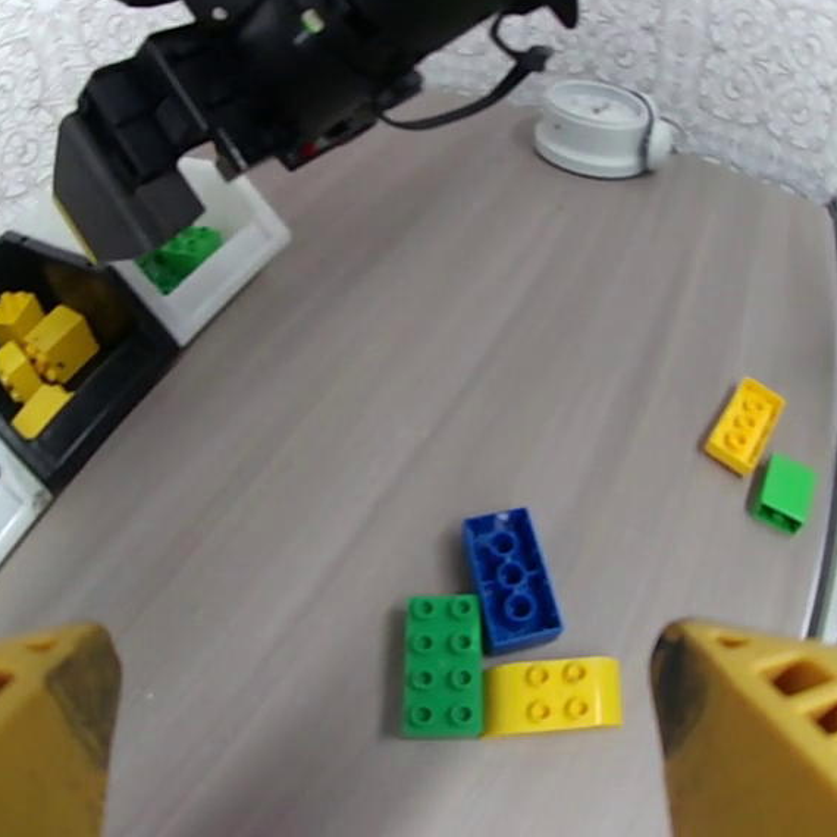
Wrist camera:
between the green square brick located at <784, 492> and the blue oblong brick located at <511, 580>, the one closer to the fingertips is the blue oblong brick.
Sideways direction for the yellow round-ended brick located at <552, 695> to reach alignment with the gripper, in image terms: left.
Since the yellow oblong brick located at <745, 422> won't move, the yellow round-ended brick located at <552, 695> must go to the right in the image to meet it.
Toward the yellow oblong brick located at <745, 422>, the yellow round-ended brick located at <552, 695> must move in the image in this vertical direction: up.
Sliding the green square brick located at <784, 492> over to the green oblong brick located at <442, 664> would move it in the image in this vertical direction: down.
